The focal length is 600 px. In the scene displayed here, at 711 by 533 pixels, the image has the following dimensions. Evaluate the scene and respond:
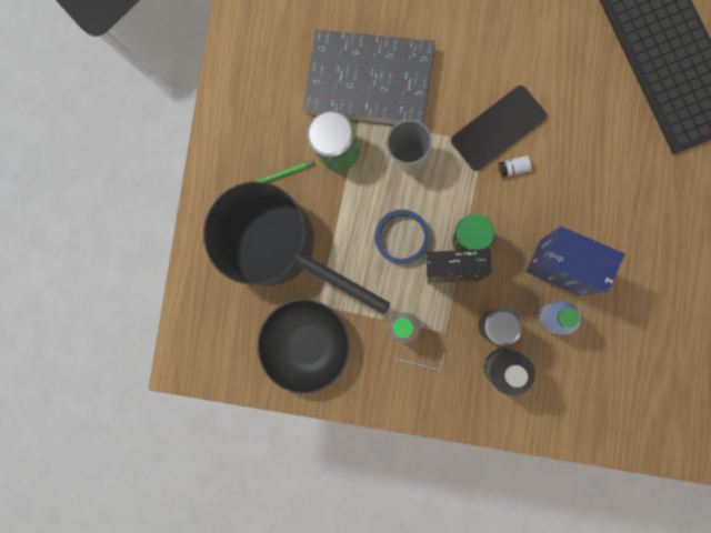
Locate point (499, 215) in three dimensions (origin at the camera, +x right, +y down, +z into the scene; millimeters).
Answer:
(245, -86, 1021)

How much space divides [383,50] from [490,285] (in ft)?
1.457

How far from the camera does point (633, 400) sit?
971 mm

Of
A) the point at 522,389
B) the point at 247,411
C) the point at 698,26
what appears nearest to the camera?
the point at 522,389

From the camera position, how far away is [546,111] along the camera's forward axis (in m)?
1.026

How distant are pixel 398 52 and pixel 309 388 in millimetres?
591

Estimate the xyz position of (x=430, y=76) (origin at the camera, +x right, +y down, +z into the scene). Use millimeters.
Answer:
(132, -336, 1054)

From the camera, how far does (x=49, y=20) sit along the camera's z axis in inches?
78.91

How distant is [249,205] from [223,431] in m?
0.989

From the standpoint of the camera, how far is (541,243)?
38.12 inches

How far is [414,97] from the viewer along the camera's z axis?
101.9cm

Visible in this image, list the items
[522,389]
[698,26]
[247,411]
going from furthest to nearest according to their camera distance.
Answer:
[247,411] → [698,26] → [522,389]

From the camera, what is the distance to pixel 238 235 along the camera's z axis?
3.504 ft

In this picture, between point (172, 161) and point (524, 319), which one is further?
point (172, 161)

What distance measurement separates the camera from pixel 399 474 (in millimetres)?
1748

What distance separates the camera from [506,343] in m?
0.874

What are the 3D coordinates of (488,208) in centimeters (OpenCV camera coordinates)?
(22.7, -10.0, 102.4)

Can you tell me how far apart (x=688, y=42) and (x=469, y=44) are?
14.04 inches

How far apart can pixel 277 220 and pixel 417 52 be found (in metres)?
0.377

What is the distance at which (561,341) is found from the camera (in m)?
0.992

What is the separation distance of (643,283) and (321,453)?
1.115 meters

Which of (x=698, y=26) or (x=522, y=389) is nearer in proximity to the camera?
(x=522, y=389)

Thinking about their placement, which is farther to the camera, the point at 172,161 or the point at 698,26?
the point at 172,161
